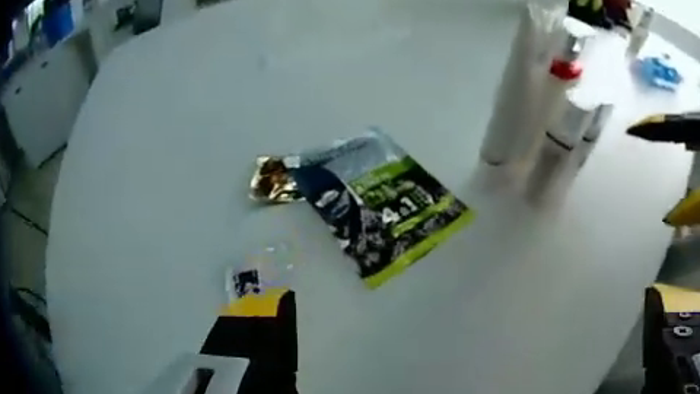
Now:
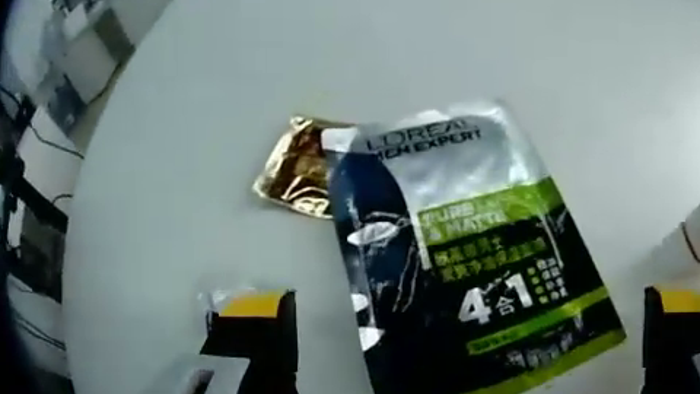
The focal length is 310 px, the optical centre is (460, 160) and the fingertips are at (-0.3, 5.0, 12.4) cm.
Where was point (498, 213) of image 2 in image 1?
[386, 174]
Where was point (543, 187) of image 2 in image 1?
[405, 160]
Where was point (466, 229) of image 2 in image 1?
[373, 183]
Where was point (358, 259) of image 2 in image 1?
[323, 212]
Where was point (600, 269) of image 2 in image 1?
[445, 186]
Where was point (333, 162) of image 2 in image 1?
[292, 173]
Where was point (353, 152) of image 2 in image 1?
[302, 166]
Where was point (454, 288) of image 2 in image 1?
[376, 209]
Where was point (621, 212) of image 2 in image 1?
[450, 161]
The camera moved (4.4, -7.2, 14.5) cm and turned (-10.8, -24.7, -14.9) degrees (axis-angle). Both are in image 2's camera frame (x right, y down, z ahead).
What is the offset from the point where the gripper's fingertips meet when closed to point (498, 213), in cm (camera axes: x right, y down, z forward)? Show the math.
Same point in image 1: (386, 174)
Lens distortion: small
With the camera's turn undone = (386, 174) rotated by (10.8, 24.7, 14.9) degrees = (527, 113)
Parallax in y = 113 - 213 = -100 px
Pixels from centre = 113 - 160 = -47 px
Depth = (focal length · move down - pixels from centre · move ahead) / parallax = (310 · (-7.2) - (-47) · 14.5) / (-100) = (-2232 - (-681.5)) / (-100) = -1550.5 / (-100) = 15.5 cm
Right of the camera = (x - centre x) · depth / focal length = (498 - 460) · 15.5 / 310 = 1.9 cm
Down from the camera = (y - centre y) · depth / focal length = (213 - 160) · 15.5 / 310 = 2.6 cm
From the fingertips = (right, down, depth) - fingertips = (1.9, 2.6, 15.5) - (-0.3, 5.0, 12.4) = (2.2, -2.4, 3.1) cm
If I closed now, would that point be between the fingertips? no
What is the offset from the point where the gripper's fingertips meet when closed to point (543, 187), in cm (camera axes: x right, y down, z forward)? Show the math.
Same point in image 1: (405, 160)
Lens distortion: small
With the camera's turn undone = (405, 160) rotated by (10.8, 24.7, 14.9) degrees = (550, 103)
Parallax in y = 103 - 187 = -84 px
Pixels from centre = 103 - 160 = -57 px
Depth = (focal length · move down - pixels from centre · move ahead) / parallax = (310 · (-7.2) - (-57) · 14.5) / (-84) = (-2232 - (-826.5)) / (-84) = -1405.5 / (-84) = 16.7 cm
Right of the camera = (x - centre x) · depth / focal length = (543 - 460) · 16.7 / 310 = 4.5 cm
Down from the camera = (y - centre y) · depth / focal length = (187 - 160) · 16.7 / 310 = 1.5 cm
From the fingertips = (right, down, depth) - fingertips = (4.5, 1.5, 16.7) - (-0.3, 5.0, 12.4) = (4.8, -3.5, 4.3) cm
If I closed now, would that point be between the fingertips? no
